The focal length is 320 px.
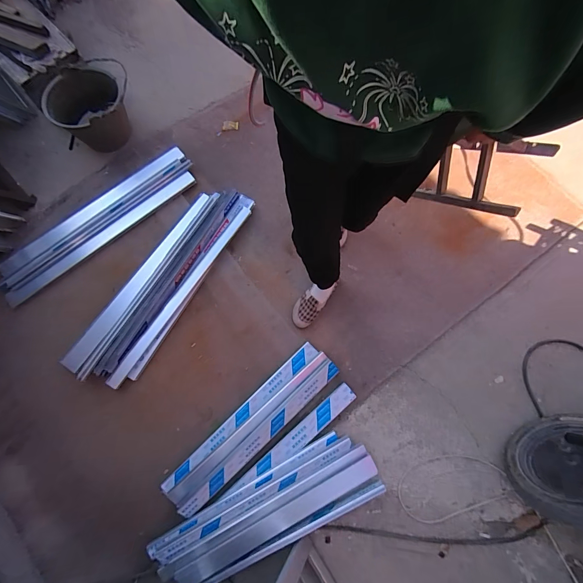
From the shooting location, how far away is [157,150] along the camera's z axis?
1437 mm

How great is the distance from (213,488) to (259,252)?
85.7cm

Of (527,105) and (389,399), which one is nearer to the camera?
(527,105)

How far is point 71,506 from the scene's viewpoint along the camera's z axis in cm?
108.5

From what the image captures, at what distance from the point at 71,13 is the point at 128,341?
63.97 inches

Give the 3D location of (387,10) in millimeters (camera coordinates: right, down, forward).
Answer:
(55, -161, 185)

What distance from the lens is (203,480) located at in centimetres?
108.0

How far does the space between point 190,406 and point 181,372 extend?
0.127 m

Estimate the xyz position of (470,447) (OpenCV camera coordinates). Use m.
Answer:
(0.623, 0.543, 1.127)

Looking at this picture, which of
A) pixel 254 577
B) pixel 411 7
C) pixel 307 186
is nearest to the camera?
pixel 411 7

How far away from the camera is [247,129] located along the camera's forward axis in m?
1.444

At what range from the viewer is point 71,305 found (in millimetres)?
1248

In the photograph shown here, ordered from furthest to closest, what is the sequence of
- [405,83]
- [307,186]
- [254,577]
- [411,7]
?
[254,577]
[307,186]
[405,83]
[411,7]

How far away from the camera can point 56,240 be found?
4.404 ft

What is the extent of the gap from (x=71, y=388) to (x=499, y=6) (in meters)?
1.498

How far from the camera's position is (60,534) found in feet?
3.445

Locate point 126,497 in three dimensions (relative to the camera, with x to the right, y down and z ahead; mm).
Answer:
(-554, 687, 1084)

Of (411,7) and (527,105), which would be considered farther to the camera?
(527,105)

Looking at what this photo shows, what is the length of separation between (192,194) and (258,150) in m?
0.346

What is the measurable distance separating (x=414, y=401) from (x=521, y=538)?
0.514 meters

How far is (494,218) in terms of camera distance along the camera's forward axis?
1.385 metres

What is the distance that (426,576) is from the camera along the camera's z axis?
102.8 cm

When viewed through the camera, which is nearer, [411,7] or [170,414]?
[411,7]
